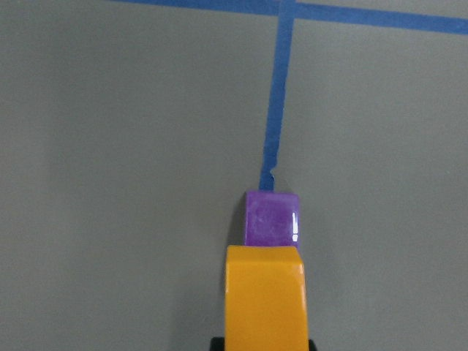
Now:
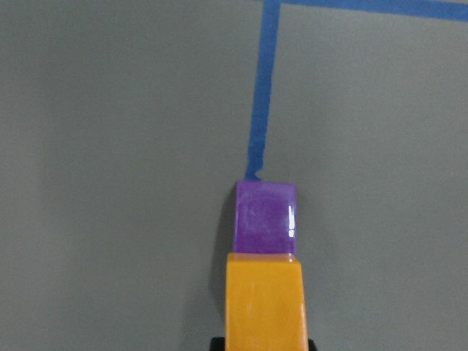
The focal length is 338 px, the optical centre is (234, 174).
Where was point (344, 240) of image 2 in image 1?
[350, 232]
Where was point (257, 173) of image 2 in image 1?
[271, 171]
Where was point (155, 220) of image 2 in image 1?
[180, 212]
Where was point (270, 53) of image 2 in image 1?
[284, 63]
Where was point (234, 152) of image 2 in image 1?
[251, 151]
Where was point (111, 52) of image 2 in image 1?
[142, 61]
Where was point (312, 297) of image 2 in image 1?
[321, 282]
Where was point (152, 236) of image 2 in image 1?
[177, 226]
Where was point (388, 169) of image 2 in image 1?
[390, 167]
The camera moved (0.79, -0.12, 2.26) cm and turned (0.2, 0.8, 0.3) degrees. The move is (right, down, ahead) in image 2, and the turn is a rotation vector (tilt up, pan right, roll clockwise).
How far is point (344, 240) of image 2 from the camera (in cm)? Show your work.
In image 1: (350, 232)
Lens distortion: small
With the camera's turn undone = (350, 232) rotated by (-0.2, -0.8, -0.3) degrees = (345, 232)
Shift in y = 232 - 240 = -8 px, too small to triangulate
Depth by eye ≈ 20.0 cm
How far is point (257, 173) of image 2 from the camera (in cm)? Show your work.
In image 1: (271, 171)
Lens distortion: small
With the camera's turn undone = (271, 171) rotated by (-0.2, -0.8, -0.3) degrees = (266, 172)
Shift in x = 266 - 257 = 9 px, too small to triangulate
Depth by eye ≈ 19.9 cm
